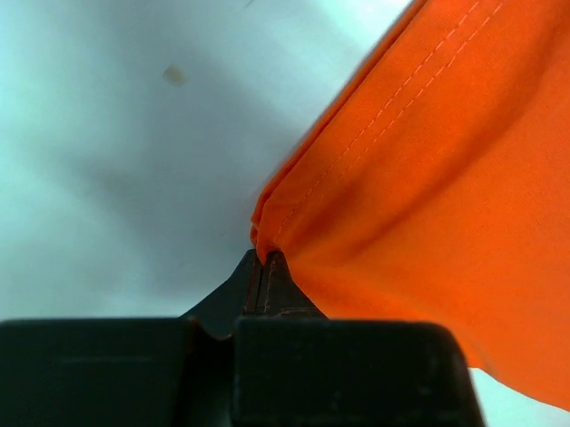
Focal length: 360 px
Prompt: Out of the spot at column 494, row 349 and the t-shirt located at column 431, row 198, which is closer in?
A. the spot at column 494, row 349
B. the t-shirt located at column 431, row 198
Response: B. the t-shirt located at column 431, row 198

